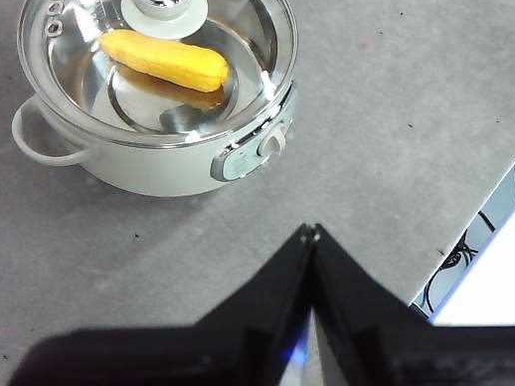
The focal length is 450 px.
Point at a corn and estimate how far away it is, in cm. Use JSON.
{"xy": [198, 68], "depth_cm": 46.3}
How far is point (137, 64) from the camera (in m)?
0.463
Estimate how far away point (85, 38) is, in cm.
44.7
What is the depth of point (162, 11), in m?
0.363
